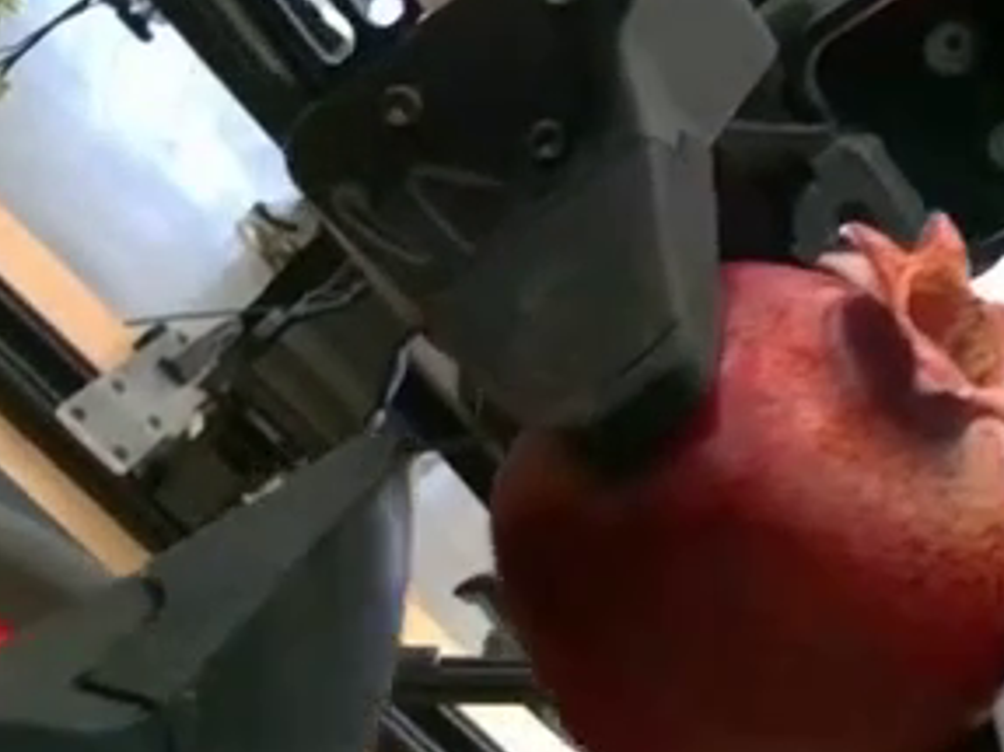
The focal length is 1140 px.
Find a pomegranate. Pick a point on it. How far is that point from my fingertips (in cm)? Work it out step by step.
Where the fingertips would meet: at (702, 465), depth ≈ 11.0 cm
Pomegranate: at (764, 540), depth ≈ 8.4 cm
Ahead = object depth - fingertip depth = 8.4 - 11.0 = -2.6 cm
Right of the fingertips ≈ 0.2 cm
Down from the fingertips ≈ 0.1 cm
Total distance = sqrt(ahead^2 + right^2 + down^2) = sqrt((-2.6)^2 + 0.2^2 + 0.1^2) = 2.6 cm
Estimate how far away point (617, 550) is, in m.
0.087
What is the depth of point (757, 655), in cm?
8.5
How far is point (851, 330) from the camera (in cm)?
9.1
